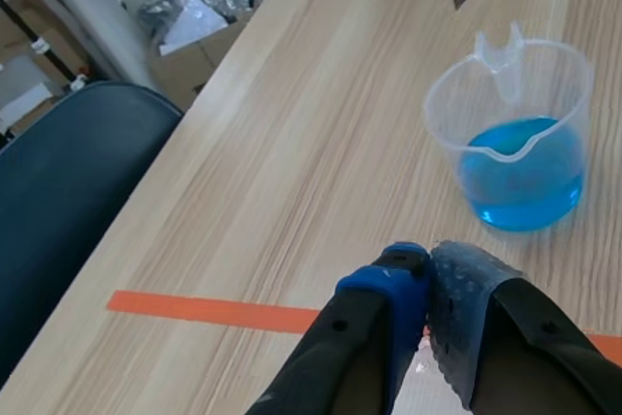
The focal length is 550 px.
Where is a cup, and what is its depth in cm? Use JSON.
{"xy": [505, 110], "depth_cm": 35.3}
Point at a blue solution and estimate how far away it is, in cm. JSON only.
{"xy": [518, 195], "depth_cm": 31.2}
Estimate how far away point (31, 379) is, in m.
0.441
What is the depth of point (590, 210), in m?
0.343
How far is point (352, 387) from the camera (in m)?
0.080
